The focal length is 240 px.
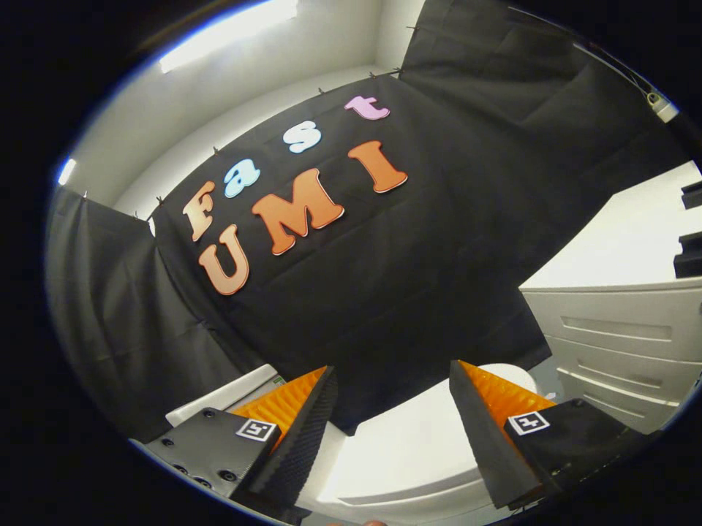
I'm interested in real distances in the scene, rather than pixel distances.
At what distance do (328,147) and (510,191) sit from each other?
34.89 inches

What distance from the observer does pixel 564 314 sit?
0.265 metres

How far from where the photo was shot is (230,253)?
1.091 m

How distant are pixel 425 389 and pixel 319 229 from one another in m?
0.922

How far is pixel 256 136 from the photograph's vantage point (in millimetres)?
1130

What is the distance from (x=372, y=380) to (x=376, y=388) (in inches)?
2.06

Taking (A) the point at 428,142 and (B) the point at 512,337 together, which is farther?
(A) the point at 428,142

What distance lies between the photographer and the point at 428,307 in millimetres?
888

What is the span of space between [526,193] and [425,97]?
817 mm

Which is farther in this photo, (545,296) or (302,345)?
(302,345)

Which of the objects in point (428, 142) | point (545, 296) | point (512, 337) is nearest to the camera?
point (545, 296)

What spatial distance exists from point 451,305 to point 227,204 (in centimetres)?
122.2

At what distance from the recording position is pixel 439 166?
95.0 cm

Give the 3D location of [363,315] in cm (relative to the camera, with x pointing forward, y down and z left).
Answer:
(93.4, 23.8, -4.4)

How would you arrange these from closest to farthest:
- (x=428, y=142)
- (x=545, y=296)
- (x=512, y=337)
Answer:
(x=545, y=296) → (x=512, y=337) → (x=428, y=142)

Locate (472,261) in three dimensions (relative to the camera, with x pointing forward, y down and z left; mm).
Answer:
(870, -9, -479)

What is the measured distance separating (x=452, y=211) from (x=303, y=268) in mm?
683

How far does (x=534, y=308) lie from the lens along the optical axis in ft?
1.135

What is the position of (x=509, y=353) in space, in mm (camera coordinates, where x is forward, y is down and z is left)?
(797, 450, -666)

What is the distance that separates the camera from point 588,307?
0.674ft

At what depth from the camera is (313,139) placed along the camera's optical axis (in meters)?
1.072

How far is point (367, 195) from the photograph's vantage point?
3.234 feet

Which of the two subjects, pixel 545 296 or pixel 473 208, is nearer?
pixel 545 296
